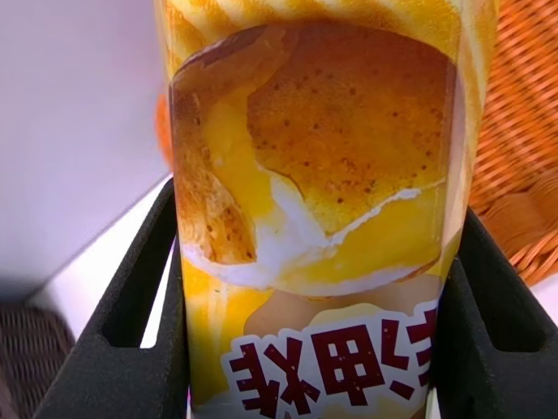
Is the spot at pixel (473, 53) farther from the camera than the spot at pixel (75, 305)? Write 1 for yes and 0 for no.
0
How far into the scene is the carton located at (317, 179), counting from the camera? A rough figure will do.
Around 81 millimetres.
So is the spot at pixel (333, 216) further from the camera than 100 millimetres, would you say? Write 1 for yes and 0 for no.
0
